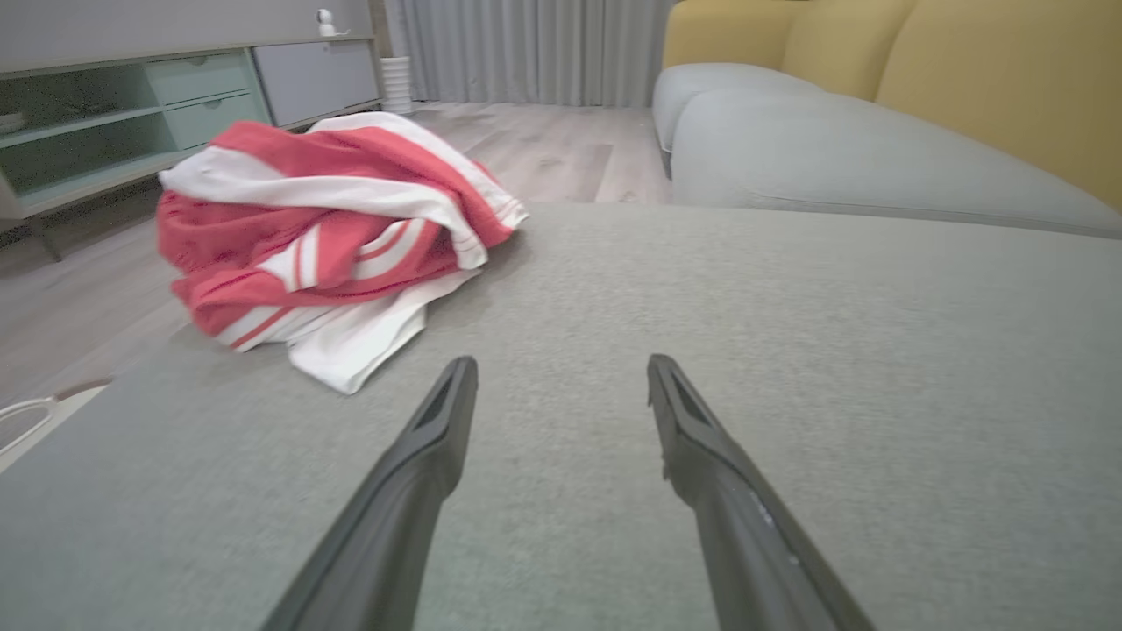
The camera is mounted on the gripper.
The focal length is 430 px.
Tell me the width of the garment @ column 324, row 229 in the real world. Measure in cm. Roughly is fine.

I'd estimate 18 centimeters.

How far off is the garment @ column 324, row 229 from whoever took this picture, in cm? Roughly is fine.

I'd say 24 centimeters.

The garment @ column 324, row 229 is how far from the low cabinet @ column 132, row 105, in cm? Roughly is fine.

189 centimeters

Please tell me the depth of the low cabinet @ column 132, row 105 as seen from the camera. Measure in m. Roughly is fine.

It's about 1.37 meters away.

